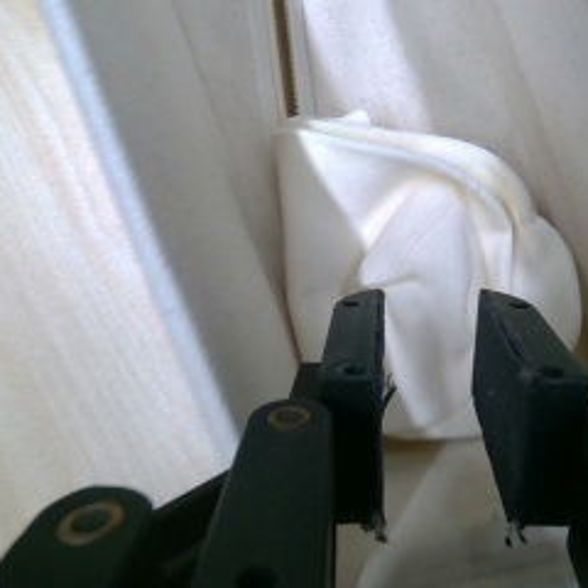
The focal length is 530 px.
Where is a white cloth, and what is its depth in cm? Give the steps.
Location: (415, 224)
Opposite edges: (421, 136), (443, 434)
Size in the image = sqrt((443 - 421)**2 + (434 - 136)**2) = 299 px
Physical size ~ 8.0 cm
Depth = focal length * physical size / size in the image = 530 * 8.0 / 299 = 14.2 cm
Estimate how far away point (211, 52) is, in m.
0.171
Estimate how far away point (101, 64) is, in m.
0.085
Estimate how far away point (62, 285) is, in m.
0.184
